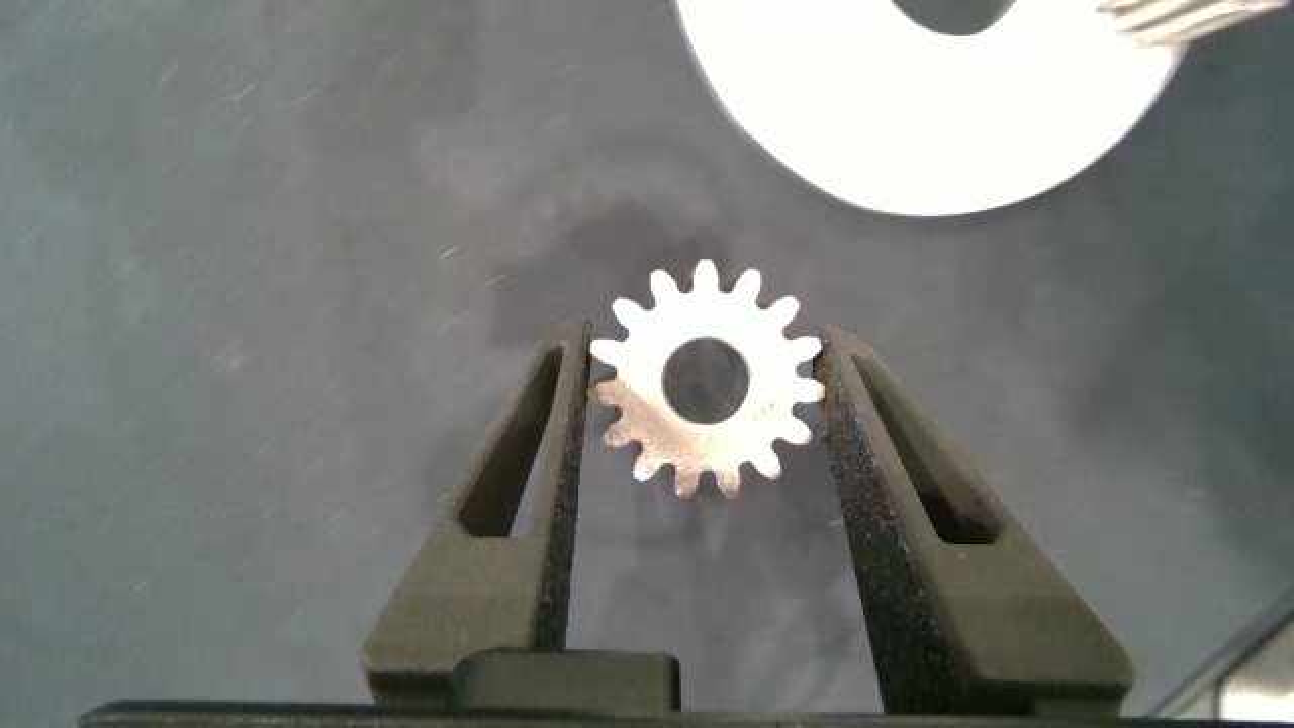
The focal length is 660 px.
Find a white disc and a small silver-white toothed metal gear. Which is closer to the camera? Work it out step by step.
White disc: at (937, 124), depth ≈ 16.9 cm
Small silver-white toothed metal gear: at (698, 314), depth ≈ 11.2 cm
Compare the depths: 11.2 < 16.9
Answer: small silver-white toothed metal gear
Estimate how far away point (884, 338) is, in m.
0.185
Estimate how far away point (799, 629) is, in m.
0.195
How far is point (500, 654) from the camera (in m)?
0.062
